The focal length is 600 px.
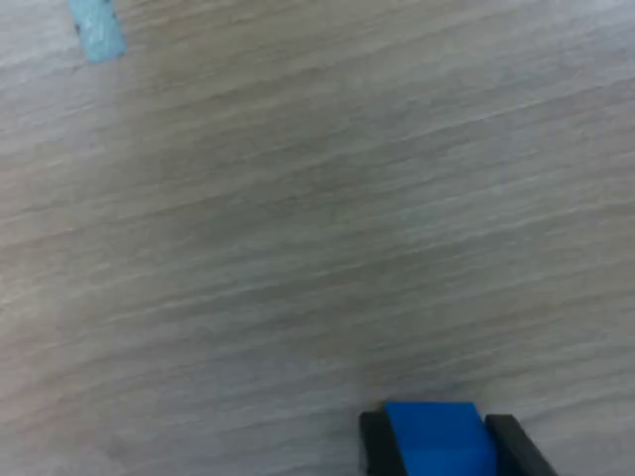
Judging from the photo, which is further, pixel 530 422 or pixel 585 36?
pixel 530 422

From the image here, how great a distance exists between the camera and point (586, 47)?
15.1cm

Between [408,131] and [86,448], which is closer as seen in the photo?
[408,131]

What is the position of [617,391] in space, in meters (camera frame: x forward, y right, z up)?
(0.169, 0.083, -0.042)

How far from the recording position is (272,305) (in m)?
0.168

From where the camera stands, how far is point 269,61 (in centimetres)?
15.5

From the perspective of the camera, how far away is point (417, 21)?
152 mm

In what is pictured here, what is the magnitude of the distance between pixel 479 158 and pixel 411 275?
0.117ft

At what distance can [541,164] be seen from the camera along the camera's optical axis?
15.7 cm

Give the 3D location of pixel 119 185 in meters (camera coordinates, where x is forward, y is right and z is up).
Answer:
(0.163, -0.053, 0.014)

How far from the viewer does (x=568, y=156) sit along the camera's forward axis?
0.157 metres

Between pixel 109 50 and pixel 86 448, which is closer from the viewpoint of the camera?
pixel 109 50

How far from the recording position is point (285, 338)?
169 millimetres

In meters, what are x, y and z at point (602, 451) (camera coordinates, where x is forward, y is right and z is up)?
(0.173, 0.081, -0.060)

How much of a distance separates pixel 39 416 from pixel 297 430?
2.93 inches

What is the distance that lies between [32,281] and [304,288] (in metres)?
0.075

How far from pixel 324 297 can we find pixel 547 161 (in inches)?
2.68

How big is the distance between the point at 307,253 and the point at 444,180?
0.136 feet

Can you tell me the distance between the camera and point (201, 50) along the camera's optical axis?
0.155m

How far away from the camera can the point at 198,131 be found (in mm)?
159

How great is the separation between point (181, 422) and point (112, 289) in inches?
1.71
